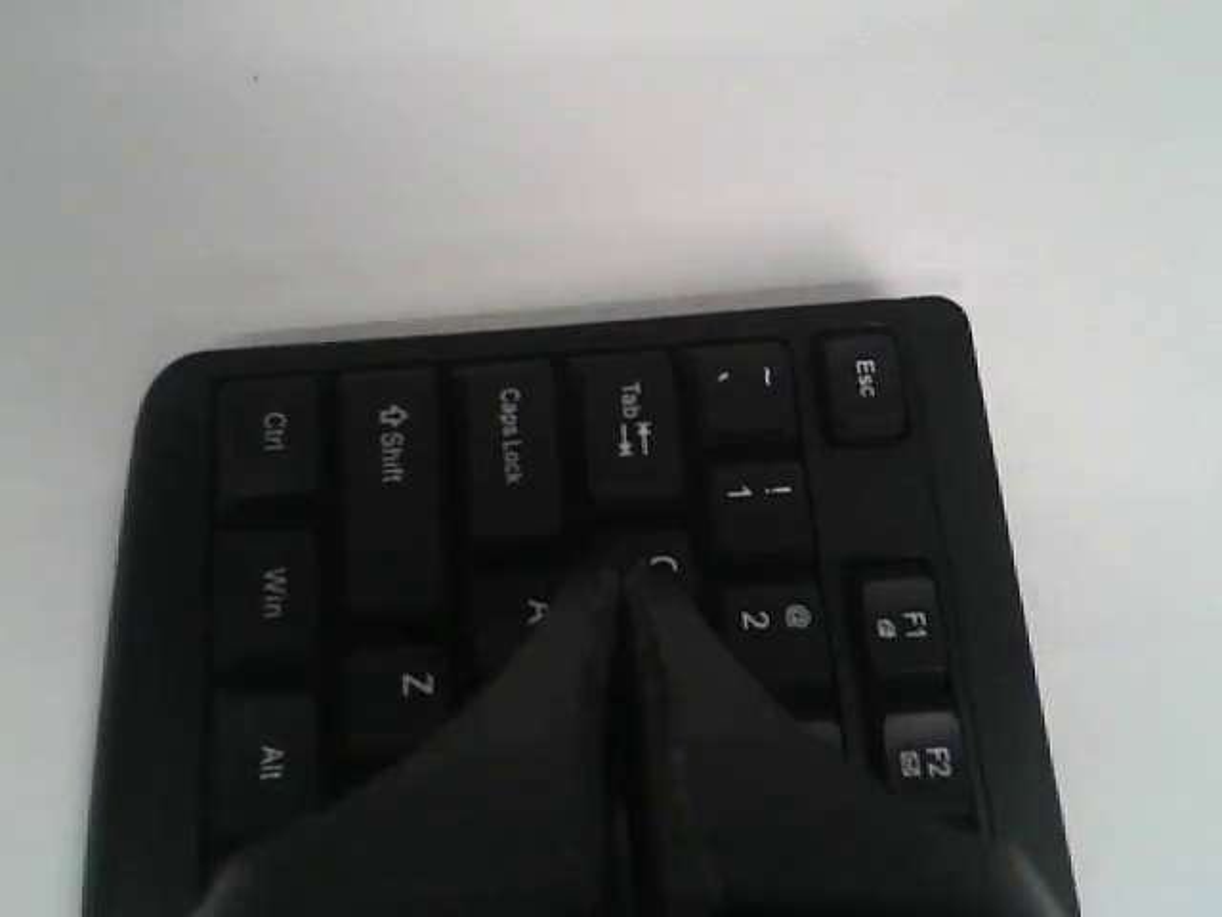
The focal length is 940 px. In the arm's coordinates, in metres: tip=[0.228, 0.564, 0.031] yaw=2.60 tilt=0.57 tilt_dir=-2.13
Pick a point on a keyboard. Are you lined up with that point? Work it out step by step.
Keyboard: pixel (358, 516)
Going straight down, the gripper lands at: (611, 671)
Gap right in the image ≈ -0.040 m
Gap up in the image ≈ 0.024 m
Image right, in the arm's axes = (cos(yaw), sin(yaw)) = (cos(2.60), sin(2.60)) = (-0.857, 0.516)
Image up, in the arm's axes = (-sin(yaw), cos(yaw)) = (-0.516, -0.857)
Move = gap right × image right + gap up × image up = -0.040 × (-0.857, 0.516) + 0.024 × (-0.516, -0.857) = (0.022, -0.041) m
Goal = tip + move = (0.228, 0.564) + (0.022, -0.041) = (0.250, 0.523) m
Length of the move = √(0.022² + (-0.041)²) = 0.047 m
Lined up (within 0.02 m)? 0.047 ≥ 0.02, so no
